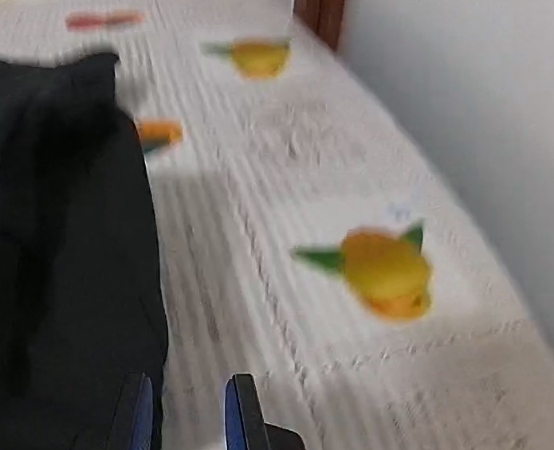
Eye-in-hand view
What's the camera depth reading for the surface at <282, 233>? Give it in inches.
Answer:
10.3 inches
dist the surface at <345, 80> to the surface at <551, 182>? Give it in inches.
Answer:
7.5 inches
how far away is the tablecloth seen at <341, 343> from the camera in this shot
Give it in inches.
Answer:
8.3 inches
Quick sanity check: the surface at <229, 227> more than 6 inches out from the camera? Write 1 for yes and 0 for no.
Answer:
1
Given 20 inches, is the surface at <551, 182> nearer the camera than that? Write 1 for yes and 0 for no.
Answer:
1
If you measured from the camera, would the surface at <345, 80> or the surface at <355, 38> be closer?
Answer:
the surface at <345, 80>
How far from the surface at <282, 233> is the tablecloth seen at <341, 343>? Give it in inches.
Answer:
2.9 inches
